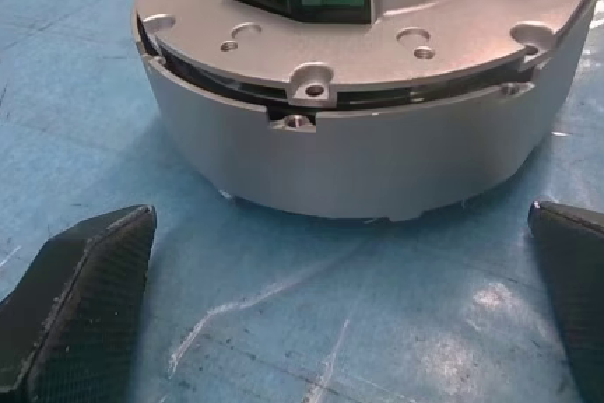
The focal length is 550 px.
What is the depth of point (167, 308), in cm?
10.4
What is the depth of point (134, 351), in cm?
9.8
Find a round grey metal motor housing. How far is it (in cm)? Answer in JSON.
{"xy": [346, 69], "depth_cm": 8.0}
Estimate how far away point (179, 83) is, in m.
0.091
